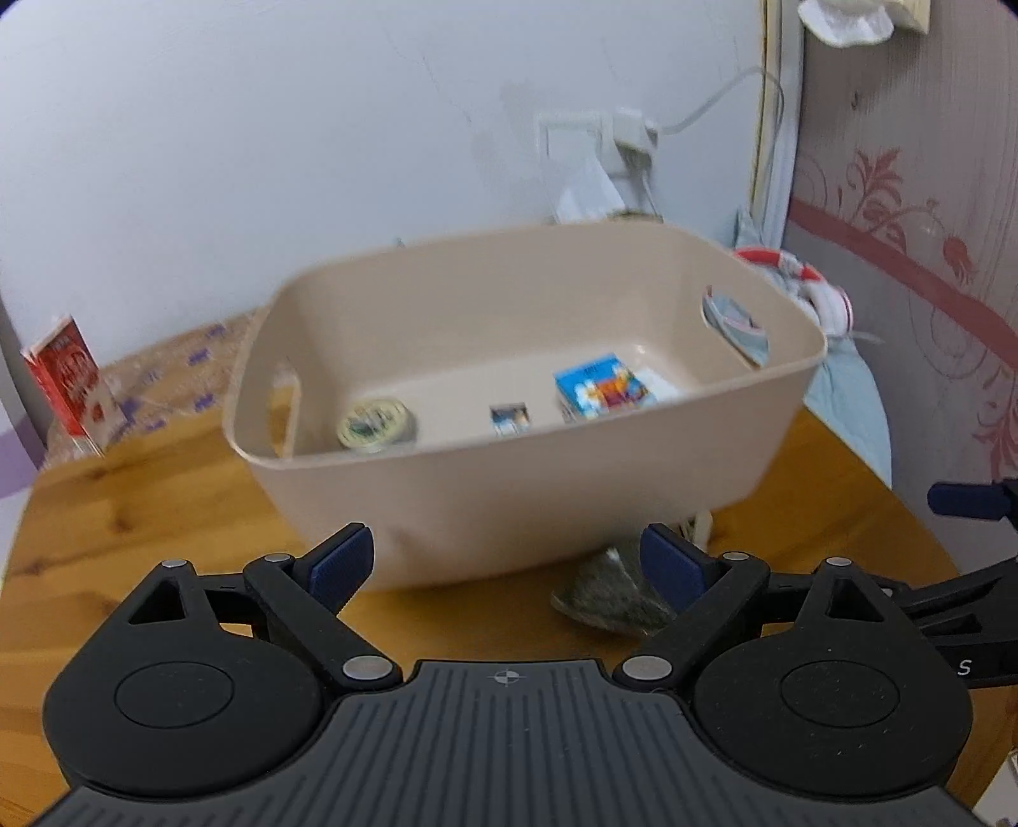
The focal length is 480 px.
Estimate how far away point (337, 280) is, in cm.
31.2
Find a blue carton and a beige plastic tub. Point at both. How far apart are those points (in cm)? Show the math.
Blue carton: pixel (602, 388), depth: about 29.8 cm
Beige plastic tub: pixel (497, 483), depth: about 18.1 cm
Offset in the image plane: about 7.8 cm
Depth offset = 29.8 - 18.1 = 11.7 cm
Total distance = sqrt(offset in the image plane^2 + depth offset^2) = sqrt(7.8^2 + 11.7^2) = 14.1 cm
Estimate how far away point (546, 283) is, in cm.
35.5
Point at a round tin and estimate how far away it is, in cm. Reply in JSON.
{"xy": [376, 424], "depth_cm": 32.7}
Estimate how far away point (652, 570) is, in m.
0.126
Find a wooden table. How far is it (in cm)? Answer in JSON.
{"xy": [159, 509], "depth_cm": 29.6}
